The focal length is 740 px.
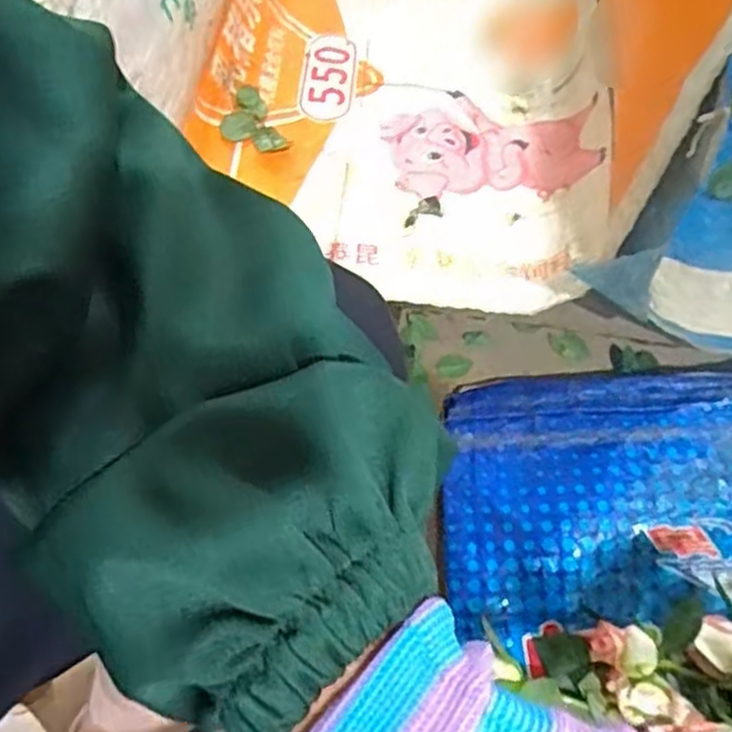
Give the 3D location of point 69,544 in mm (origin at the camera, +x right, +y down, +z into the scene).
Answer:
(-77, 46, 197)

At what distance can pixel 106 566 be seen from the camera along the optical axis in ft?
0.620

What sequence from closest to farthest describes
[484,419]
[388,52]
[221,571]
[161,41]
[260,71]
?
[221,571] < [161,41] < [484,419] < [260,71] < [388,52]

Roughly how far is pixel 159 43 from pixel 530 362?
0.466m

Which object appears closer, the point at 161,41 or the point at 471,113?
the point at 161,41

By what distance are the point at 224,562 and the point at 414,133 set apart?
2.206 ft

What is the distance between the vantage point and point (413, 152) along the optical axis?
2.526ft

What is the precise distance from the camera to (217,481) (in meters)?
0.191

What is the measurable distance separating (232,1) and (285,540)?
73.8cm

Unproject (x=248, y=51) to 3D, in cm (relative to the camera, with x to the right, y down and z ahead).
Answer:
(-13.1, -35.1, 79.3)

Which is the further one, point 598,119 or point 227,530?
point 598,119

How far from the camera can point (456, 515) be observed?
66.7 cm

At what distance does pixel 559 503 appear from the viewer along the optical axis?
65.4 cm

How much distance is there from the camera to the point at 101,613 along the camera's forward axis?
0.190m

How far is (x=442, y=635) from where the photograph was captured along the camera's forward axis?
19.8 cm

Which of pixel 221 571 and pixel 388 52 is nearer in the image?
pixel 221 571

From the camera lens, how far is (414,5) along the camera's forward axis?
93.1cm

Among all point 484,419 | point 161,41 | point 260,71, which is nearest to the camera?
point 161,41

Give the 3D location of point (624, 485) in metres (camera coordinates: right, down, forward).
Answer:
(0.218, 0.099, 0.654)

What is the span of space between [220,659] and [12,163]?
14.0 centimetres

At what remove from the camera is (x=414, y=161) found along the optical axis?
2.515ft

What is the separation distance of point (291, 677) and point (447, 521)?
488 mm

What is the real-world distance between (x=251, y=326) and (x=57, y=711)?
1.646 feet
